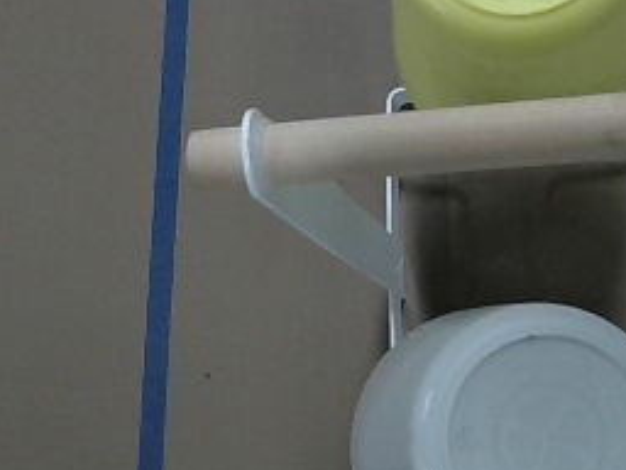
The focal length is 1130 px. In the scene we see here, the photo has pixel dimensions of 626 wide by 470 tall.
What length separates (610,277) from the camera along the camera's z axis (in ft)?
1.258

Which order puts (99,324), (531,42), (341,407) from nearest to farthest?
(531,42) < (341,407) < (99,324)

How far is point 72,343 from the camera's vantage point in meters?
0.436

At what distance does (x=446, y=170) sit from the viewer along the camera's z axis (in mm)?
234

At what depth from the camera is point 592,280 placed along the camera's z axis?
0.385 m

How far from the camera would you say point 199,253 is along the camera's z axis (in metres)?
0.430

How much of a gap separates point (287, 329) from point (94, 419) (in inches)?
3.22

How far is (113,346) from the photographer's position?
0.432 metres

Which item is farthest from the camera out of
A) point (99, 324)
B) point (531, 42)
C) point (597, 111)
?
point (99, 324)

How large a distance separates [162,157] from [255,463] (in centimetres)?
12.3

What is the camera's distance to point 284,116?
43.1cm

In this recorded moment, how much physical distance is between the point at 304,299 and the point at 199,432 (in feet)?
0.203

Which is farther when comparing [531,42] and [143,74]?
[143,74]

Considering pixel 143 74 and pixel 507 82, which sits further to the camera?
pixel 143 74

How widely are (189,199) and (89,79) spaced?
0.222 ft

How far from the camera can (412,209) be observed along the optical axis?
40.8cm

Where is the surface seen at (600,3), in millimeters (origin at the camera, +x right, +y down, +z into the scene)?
(63, -51, 247)

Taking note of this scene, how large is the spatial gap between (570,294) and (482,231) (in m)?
0.038

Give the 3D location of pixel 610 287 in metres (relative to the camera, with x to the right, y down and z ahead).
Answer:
(0.102, 0.018, 0.383)

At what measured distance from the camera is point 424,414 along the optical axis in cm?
23.2

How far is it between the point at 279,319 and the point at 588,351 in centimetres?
19.7

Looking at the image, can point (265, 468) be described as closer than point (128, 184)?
Yes

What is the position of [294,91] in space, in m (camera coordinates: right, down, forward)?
(-0.007, -0.054, 0.431)
